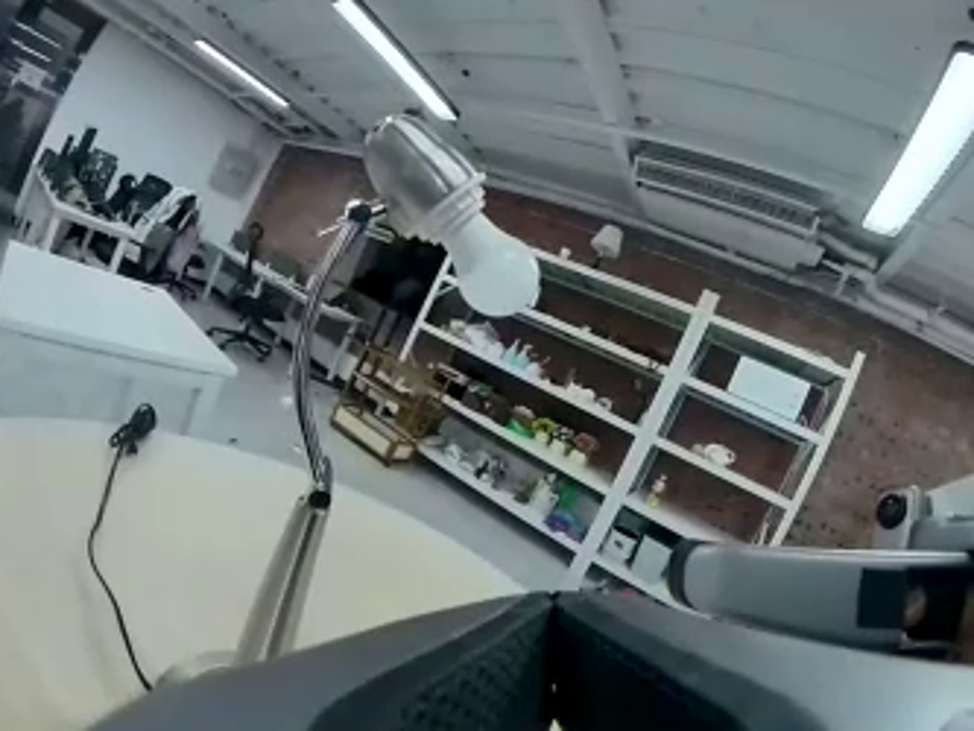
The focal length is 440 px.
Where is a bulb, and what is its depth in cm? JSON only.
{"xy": [495, 270], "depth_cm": 24.9}
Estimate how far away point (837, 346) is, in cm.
303.0
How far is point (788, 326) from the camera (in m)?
3.180
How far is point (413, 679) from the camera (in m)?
0.081
